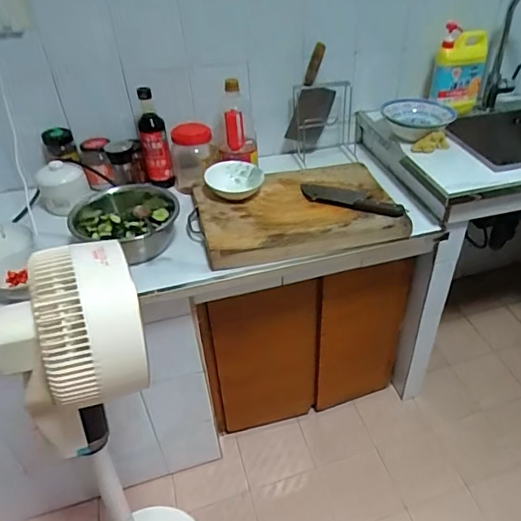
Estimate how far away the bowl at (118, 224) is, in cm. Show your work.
Endpoints: (66, 220), (176, 220)
Real span ≈ 22.4 cm
Span in the image = 176 - 66 = 110 px
Focal length ≈ 470 px
Depth = focal length × real span / span in the image = 470 × 22.4 / 110 = 95.7 cm
